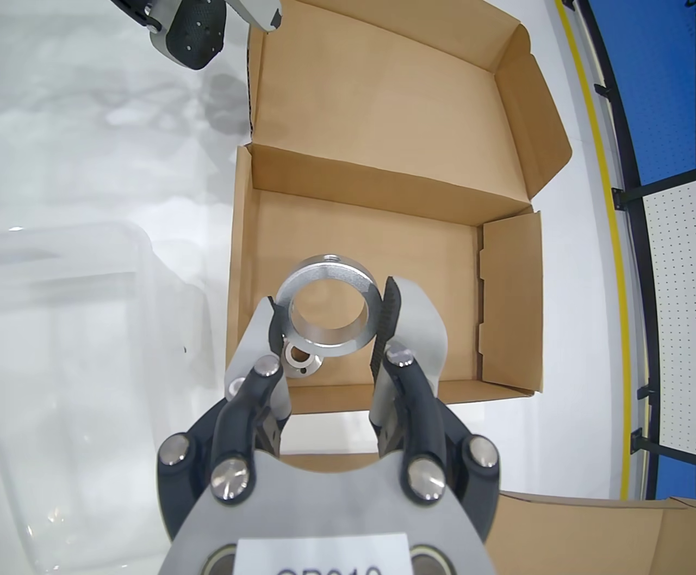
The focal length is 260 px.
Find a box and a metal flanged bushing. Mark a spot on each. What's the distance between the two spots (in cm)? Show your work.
Box: pixel (406, 138), depth ~ 26.1 cm
Metal flanged bushing: pixel (324, 342), depth ~ 12.5 cm
Gap in the image plane ~ 19.4 cm
Depth gap = 26.1 - 12.5 = 13.6 cm
Straight-line distance = sqrt(gap in the image plane**2 + depth gap**2) = sqrt(19.4**2 + 13.6**2) = 23.7 cm
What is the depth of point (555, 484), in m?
1.023
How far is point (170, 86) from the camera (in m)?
0.263
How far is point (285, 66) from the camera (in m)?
0.241
